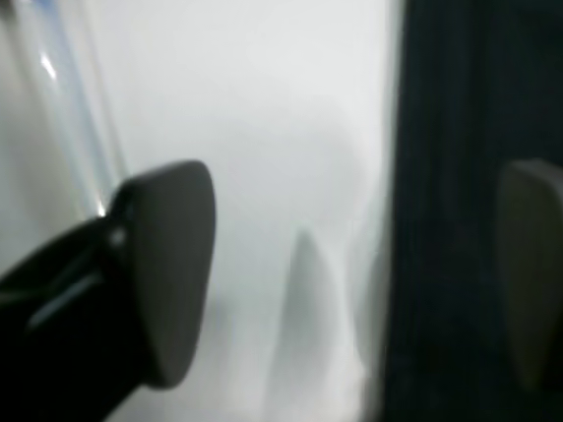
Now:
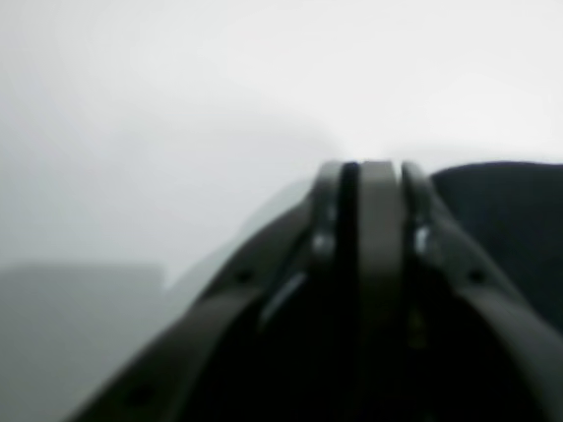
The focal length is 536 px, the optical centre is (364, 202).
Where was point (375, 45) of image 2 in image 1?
out of view
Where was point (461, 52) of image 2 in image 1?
out of view
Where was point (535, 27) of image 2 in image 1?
out of view
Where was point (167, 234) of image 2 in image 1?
out of view
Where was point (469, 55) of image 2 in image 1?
out of view
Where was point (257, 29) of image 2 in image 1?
out of view
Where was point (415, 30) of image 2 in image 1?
out of view
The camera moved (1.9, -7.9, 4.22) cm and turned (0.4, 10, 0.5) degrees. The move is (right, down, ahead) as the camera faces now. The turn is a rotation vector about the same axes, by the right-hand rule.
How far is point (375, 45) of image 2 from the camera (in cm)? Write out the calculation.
Same point in image 1: out of view, so can't triangulate
Depth ≈ 12.9 cm
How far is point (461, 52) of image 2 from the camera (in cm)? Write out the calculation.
Same point in image 1: out of view, so can't triangulate
Depth ≈ 12.9 cm
